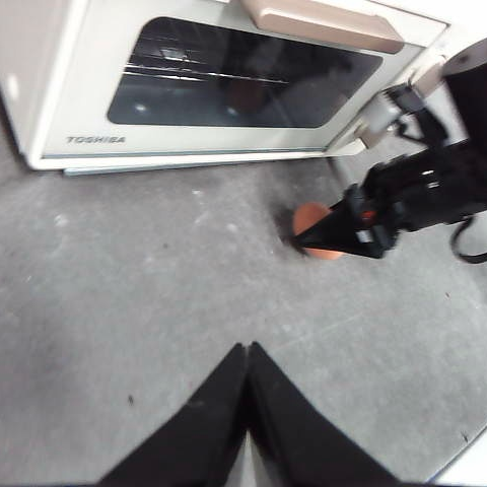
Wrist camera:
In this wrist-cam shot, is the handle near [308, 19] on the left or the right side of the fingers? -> right
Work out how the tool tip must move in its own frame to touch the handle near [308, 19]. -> 1.3 in to the right, 3.9 in up, 7.2 in forward
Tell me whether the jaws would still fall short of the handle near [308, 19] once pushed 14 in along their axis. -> no
